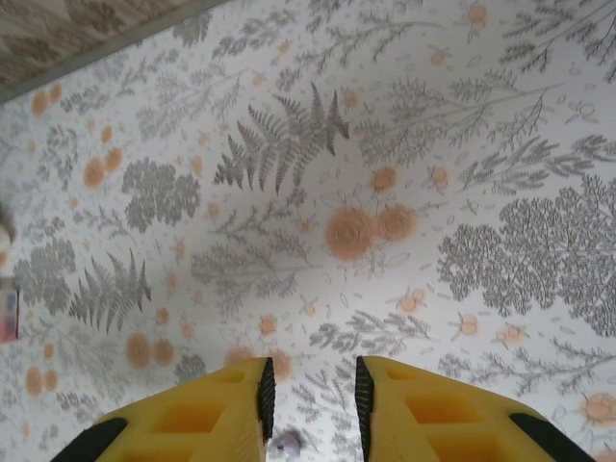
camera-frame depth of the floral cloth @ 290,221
Around 35.9 centimetres.

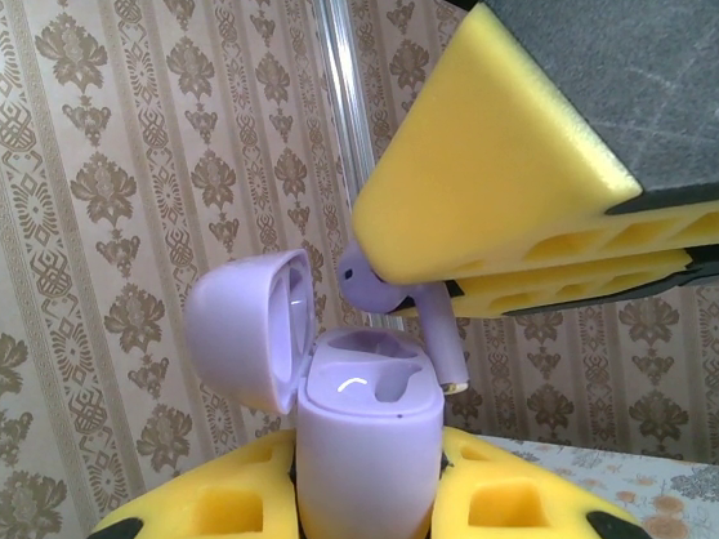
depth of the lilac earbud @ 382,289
Around 8.7 centimetres.

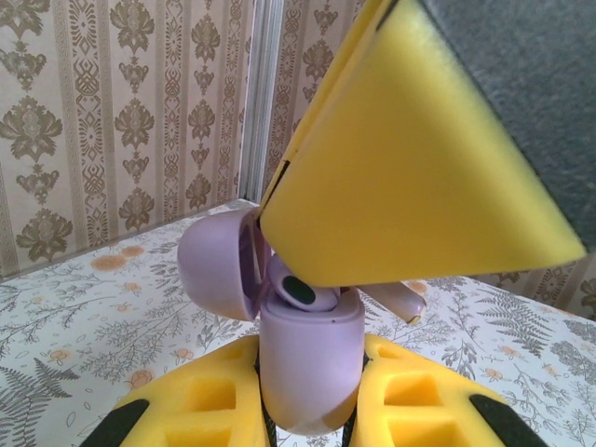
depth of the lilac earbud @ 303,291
Around 6.3 centimetres.

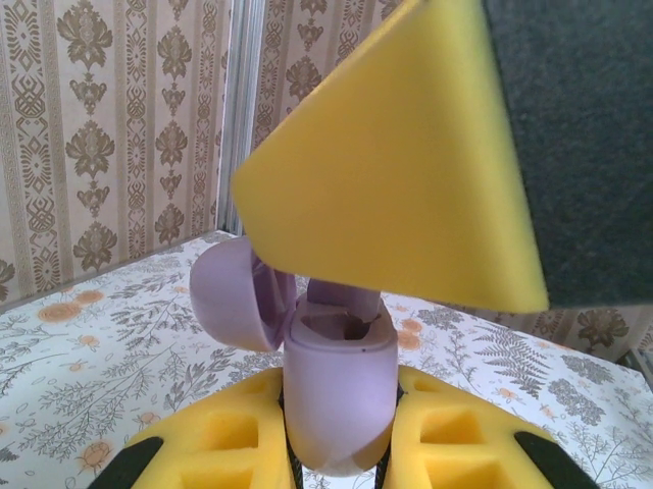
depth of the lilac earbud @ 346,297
Around 7.0 centimetres.

